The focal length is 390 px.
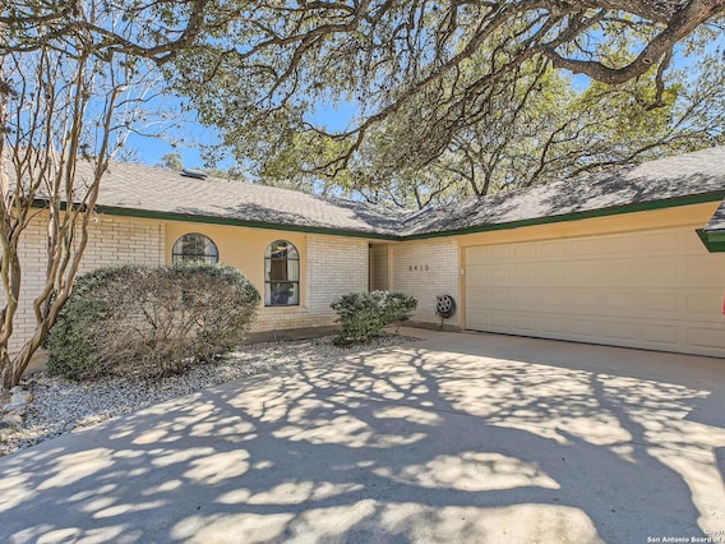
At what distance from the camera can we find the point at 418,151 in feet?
29.6

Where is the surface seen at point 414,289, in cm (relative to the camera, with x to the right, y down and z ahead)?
(158, 53, 1219)

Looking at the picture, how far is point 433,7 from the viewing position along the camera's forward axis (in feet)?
25.6

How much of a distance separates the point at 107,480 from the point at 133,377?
3220mm

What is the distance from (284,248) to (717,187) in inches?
340

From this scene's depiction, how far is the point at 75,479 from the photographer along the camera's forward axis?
2997mm

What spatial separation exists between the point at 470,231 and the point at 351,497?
855 cm

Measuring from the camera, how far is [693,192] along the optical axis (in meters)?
6.86

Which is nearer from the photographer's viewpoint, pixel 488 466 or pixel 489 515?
pixel 489 515

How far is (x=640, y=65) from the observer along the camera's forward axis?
223 inches

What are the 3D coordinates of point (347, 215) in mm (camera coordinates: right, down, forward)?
(-475, -1786, 12350)

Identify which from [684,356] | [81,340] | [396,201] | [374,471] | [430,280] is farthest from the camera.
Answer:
[396,201]

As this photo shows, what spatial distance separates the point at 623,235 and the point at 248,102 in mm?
7959

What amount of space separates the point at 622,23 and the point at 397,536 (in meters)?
9.72

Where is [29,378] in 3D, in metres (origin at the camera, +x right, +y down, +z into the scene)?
(-5.08, 1.63, 5.84)

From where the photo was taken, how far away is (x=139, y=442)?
3685 mm

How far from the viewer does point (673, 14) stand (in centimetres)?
501

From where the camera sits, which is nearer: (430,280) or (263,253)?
(263,253)

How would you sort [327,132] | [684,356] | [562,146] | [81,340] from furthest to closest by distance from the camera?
[562,146] → [327,132] → [684,356] → [81,340]

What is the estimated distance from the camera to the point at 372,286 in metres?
13.6

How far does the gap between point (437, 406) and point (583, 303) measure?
5890 mm

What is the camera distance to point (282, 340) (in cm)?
962

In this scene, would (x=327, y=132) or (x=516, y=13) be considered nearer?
(x=516, y=13)
